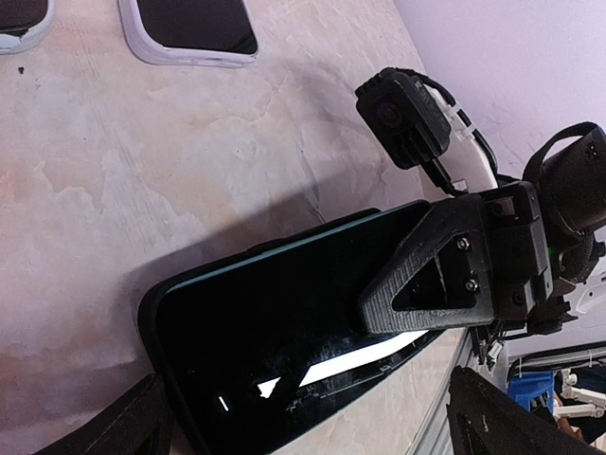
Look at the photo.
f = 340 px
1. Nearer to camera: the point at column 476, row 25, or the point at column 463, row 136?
point at column 463, row 136
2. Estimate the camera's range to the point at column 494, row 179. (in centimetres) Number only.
16.9
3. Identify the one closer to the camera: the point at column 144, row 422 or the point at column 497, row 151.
point at column 144, row 422
